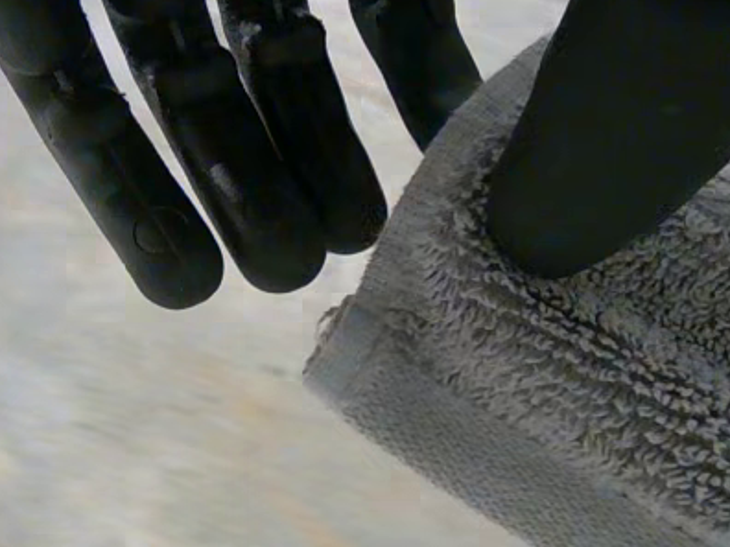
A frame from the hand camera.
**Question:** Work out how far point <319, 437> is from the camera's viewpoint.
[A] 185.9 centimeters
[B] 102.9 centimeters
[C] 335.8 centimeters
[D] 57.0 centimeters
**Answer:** D

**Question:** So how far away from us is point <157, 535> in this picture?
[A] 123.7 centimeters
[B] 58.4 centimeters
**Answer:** B

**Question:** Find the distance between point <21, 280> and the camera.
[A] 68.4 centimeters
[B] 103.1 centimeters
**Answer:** A

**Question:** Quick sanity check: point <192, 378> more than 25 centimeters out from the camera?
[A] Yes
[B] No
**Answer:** A

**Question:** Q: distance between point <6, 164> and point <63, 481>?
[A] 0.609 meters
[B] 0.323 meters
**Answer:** B

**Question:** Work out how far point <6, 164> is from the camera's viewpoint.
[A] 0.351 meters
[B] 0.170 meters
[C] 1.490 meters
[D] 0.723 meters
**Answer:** D

